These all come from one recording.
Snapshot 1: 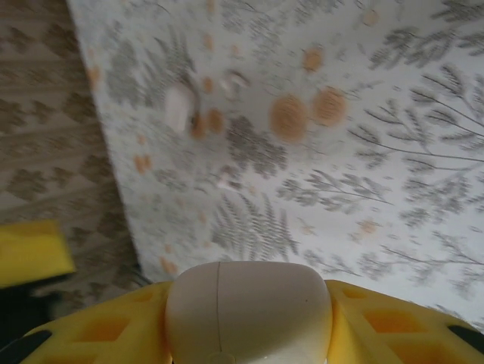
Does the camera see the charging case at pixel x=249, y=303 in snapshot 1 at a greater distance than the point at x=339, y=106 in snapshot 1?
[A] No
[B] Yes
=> [A]
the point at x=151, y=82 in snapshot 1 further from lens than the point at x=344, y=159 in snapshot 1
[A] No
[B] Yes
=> [B]
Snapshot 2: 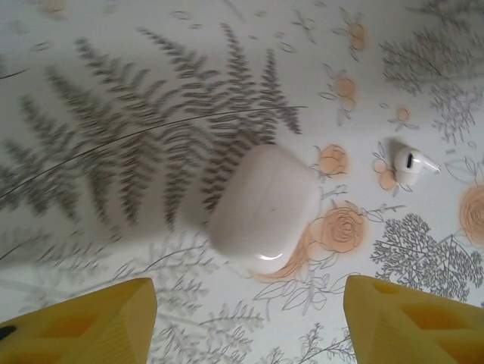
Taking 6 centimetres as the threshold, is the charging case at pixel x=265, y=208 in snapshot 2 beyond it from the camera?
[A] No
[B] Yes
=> [B]
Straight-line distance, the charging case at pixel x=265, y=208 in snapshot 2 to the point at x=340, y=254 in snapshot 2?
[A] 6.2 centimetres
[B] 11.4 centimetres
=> [A]
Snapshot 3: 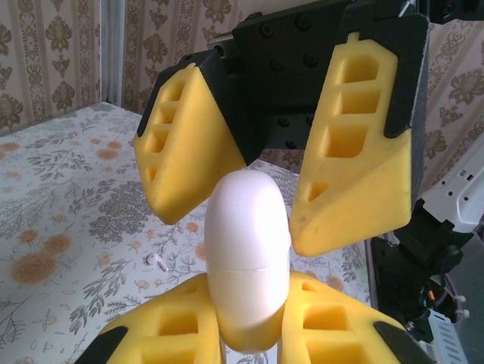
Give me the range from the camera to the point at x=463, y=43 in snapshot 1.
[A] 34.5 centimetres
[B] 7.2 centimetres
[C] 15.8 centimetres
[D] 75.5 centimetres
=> [C]
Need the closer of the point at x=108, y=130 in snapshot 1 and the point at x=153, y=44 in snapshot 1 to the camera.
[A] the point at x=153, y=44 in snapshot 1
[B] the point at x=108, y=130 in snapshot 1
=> [A]
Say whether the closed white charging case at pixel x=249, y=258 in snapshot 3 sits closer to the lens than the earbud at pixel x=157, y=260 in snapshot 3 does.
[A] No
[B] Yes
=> [B]
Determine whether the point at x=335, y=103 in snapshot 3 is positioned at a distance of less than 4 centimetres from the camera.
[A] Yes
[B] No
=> [B]
